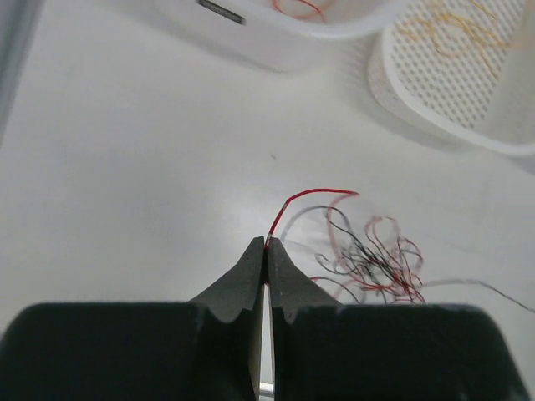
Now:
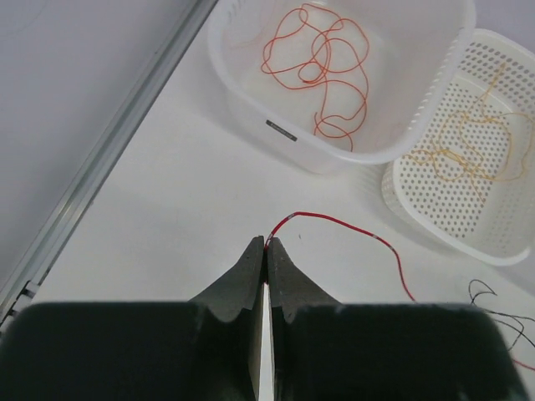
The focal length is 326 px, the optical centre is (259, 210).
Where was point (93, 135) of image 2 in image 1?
out of view
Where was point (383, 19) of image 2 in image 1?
out of view
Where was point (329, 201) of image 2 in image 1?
[304, 106]
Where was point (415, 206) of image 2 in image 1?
[411, 95]
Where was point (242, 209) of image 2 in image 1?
[194, 132]
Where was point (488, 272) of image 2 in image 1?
[501, 165]
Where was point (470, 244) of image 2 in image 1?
[480, 134]
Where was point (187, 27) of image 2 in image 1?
out of view
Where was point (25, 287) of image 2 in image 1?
out of view
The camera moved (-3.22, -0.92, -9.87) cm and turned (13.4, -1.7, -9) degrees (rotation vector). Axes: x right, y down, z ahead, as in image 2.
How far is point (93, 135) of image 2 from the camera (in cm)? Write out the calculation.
Match in image 1: out of view, so can't triangulate
Depth by eye: about 50.9 cm
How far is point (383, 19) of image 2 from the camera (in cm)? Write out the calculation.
Match in image 1: out of view, so can't triangulate
Depth by eye: about 54.2 cm
